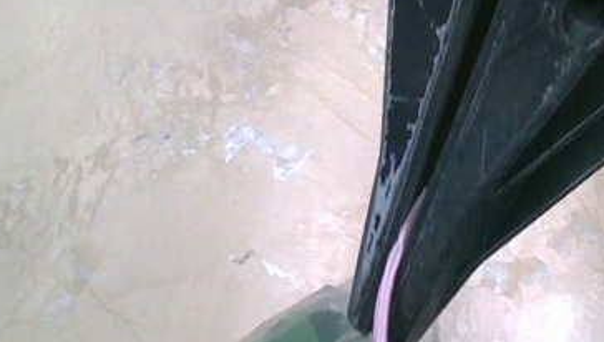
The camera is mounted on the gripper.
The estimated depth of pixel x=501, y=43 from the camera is 5 in.
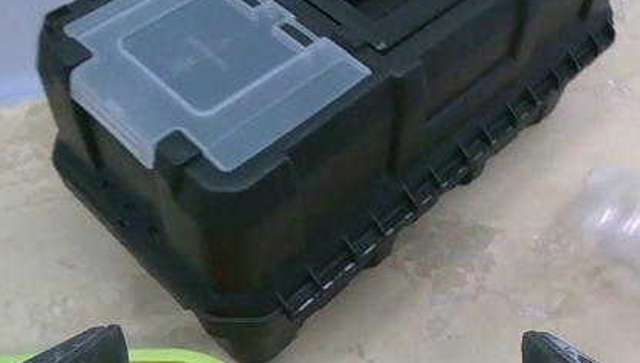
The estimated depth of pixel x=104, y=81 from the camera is 14 in.
